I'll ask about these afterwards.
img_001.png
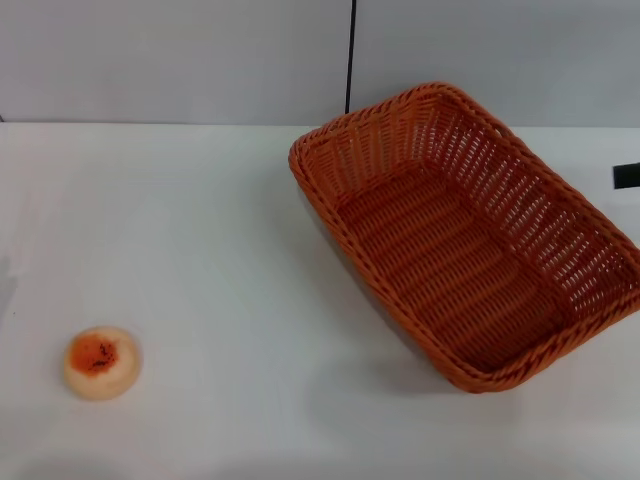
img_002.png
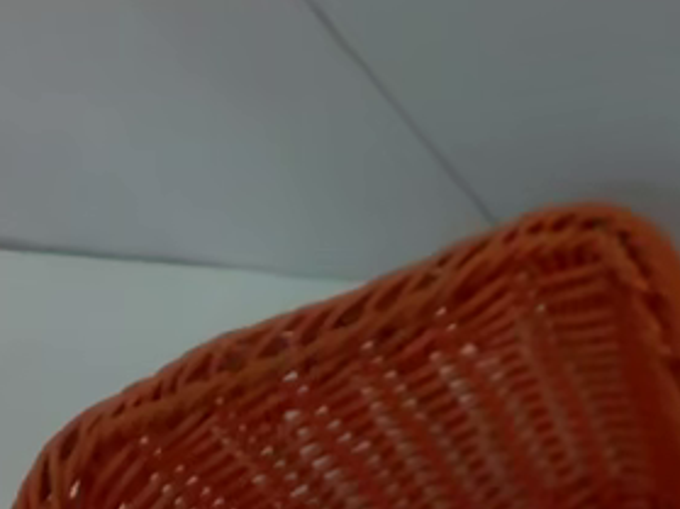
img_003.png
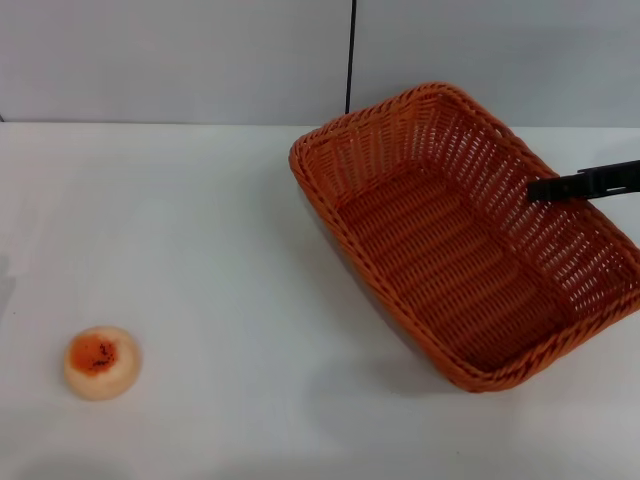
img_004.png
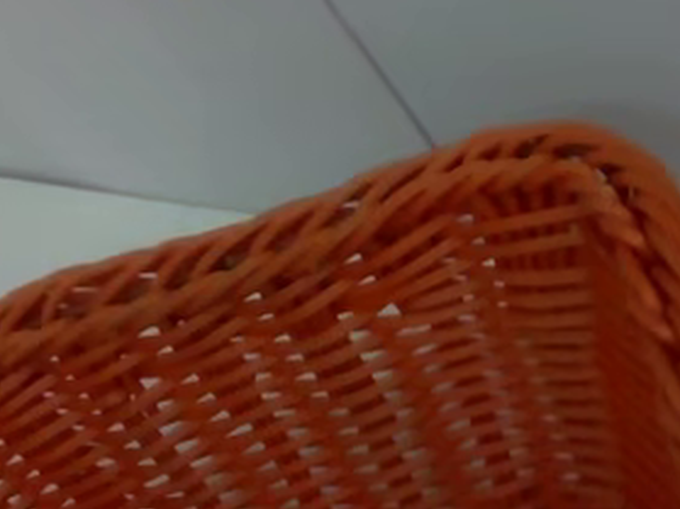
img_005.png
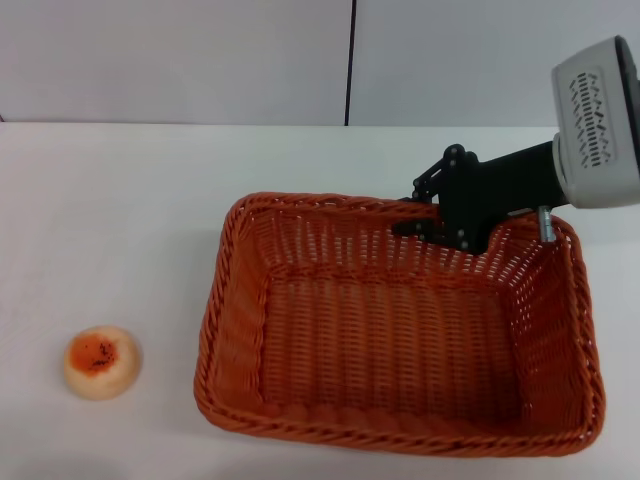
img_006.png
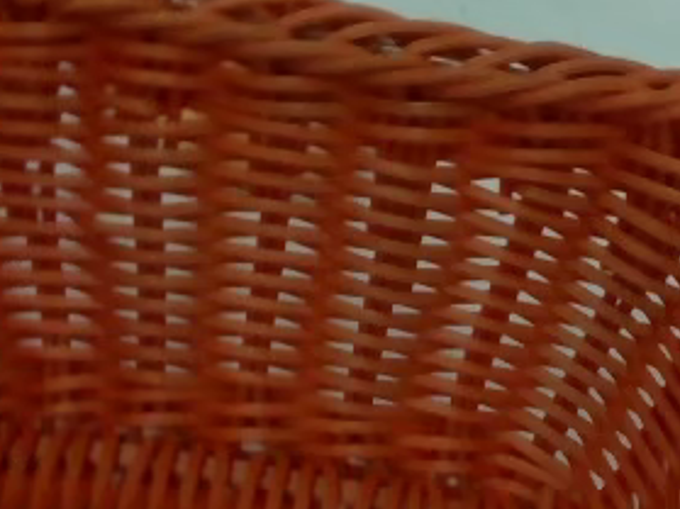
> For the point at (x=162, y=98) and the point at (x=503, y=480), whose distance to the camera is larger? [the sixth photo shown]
The farther one is the point at (x=503, y=480).
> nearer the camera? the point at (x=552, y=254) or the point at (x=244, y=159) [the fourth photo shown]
The closer one is the point at (x=552, y=254).
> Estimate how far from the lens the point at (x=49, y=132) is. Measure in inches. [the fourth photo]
Maybe 18.8 inches.
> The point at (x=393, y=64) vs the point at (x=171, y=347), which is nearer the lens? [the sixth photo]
The point at (x=393, y=64) is closest.
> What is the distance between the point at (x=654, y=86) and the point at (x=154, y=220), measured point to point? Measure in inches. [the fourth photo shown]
About 8.9 inches, straight-line.
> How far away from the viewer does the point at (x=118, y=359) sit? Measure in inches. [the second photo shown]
Approximately 23.6 inches.
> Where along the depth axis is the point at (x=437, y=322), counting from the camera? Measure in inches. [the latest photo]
Roughly 11.4 inches.
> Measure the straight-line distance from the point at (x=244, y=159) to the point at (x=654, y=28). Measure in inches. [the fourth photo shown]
It comes to 6.7 inches.
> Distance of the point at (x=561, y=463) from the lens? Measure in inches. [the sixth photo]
Approximately 12.0 inches.
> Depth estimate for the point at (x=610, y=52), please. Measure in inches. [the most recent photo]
19.0 inches, roughly.
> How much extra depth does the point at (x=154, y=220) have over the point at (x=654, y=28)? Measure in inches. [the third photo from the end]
The point at (x=154, y=220) is 8.1 inches farther back.
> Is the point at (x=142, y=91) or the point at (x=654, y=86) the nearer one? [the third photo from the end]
The point at (x=654, y=86), by the look of it.
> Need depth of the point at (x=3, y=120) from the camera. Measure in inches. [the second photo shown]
It's roughly 22.1 inches from the lens.
